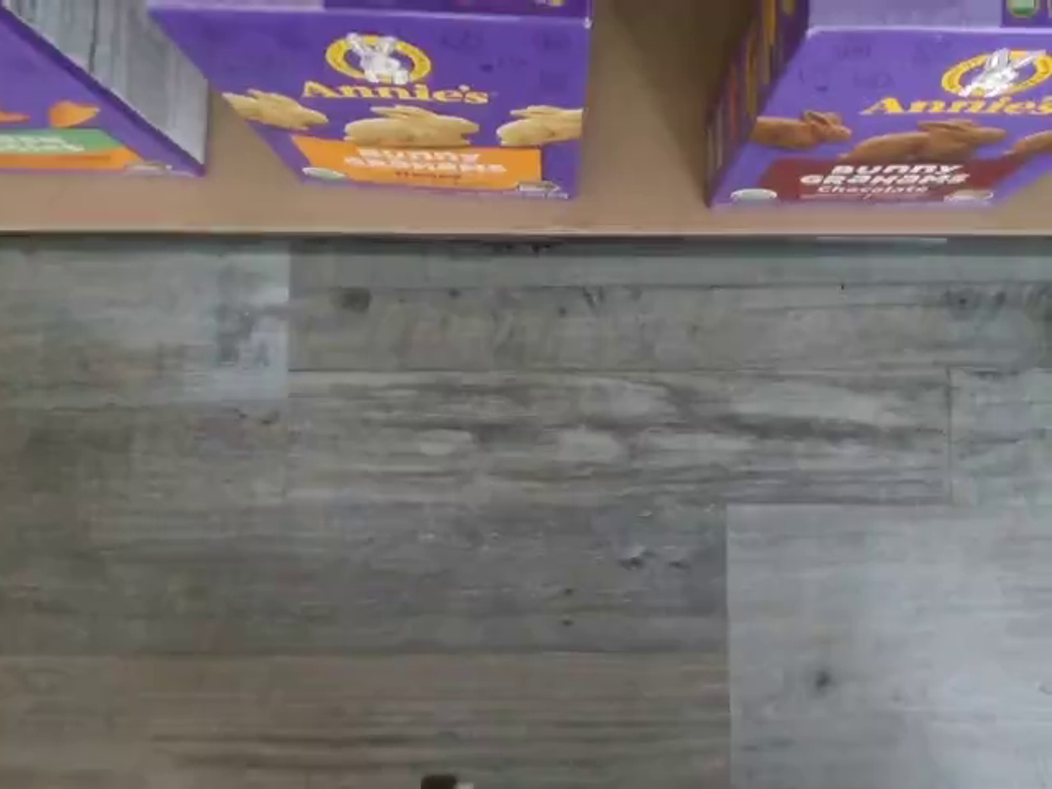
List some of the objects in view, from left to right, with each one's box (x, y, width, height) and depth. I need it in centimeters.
brown cardboard shelf: [0, 0, 1052, 237]; 49.9 cm
purple cracker box: [0, 0, 209, 174]; 37.8 cm
purple cracker box: [150, 0, 442, 199]; 35.7 cm
purple cracker box: [707, 0, 345, 205]; 35.1 cm

